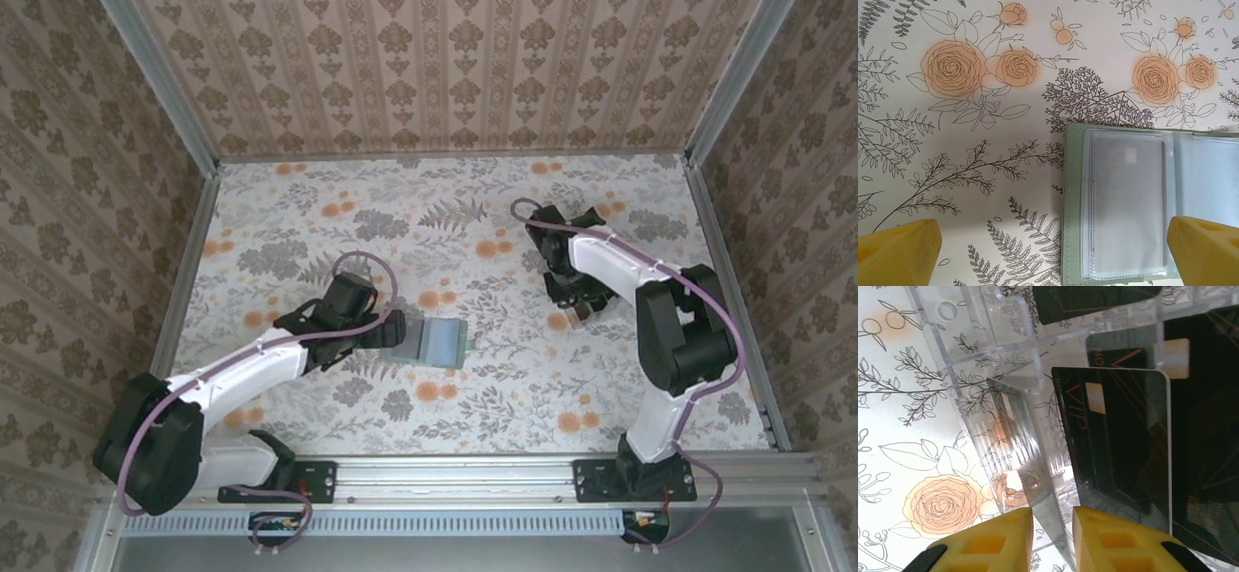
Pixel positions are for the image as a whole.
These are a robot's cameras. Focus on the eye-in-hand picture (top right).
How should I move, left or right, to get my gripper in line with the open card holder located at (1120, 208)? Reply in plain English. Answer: From the hand's current position, the open card holder located at (1120, 208) is to the right.
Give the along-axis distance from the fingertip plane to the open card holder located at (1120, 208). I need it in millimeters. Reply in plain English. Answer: Along the gripper's pointing direction, the open card holder located at (1120, 208) lies ahead of the fingertips by 56 millimeters.
